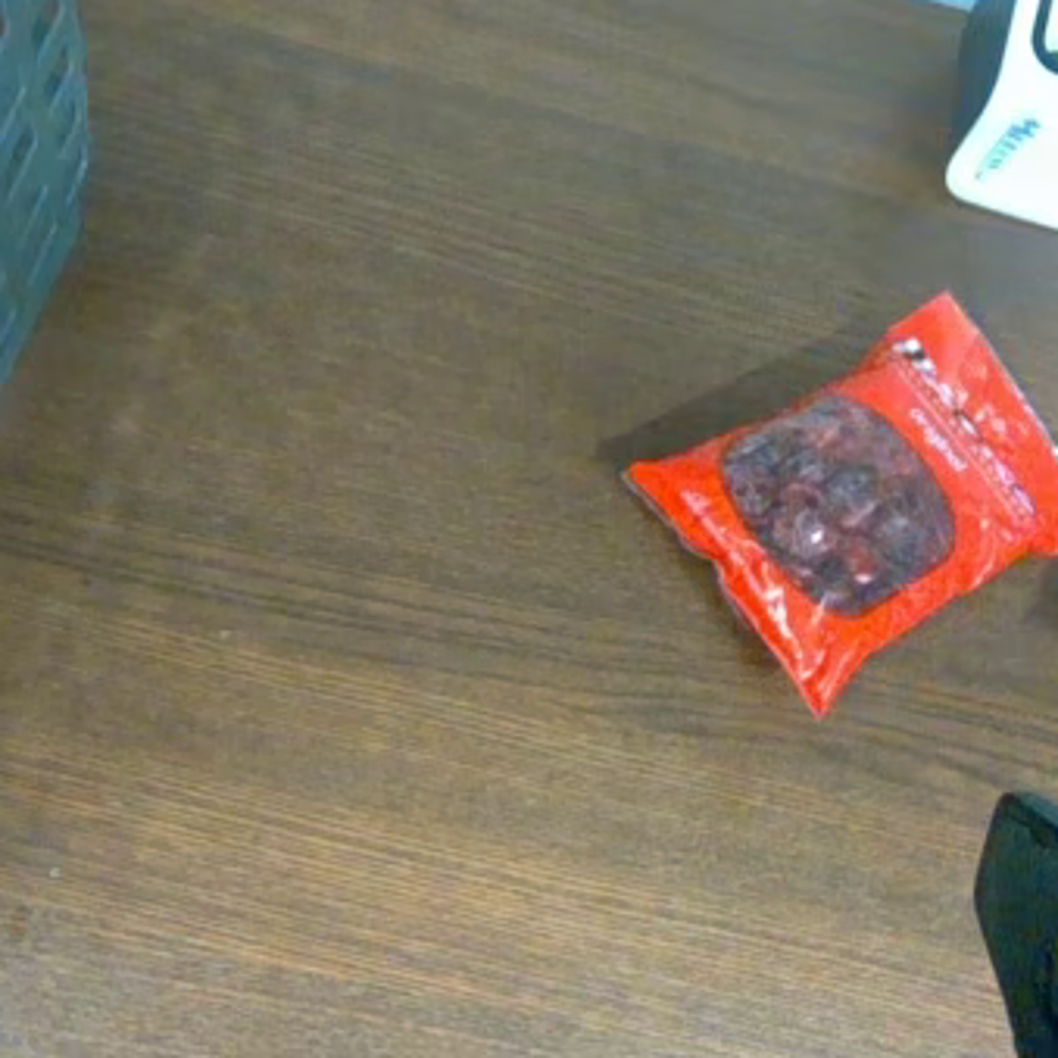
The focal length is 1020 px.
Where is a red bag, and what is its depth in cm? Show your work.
Pixel: (856, 507)
Edges: (802, 401), (938, 607)
Size in the image = sqrt((938 - 802)^2 + (607 - 401)^2) = 247 px
True size ≈ 9.3 cm
Depth = focal length * true size / size in the image = 1020 * 9.3 / 247 = 38.4 cm
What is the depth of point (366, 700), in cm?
35.9
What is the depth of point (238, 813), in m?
0.339
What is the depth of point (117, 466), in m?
0.379
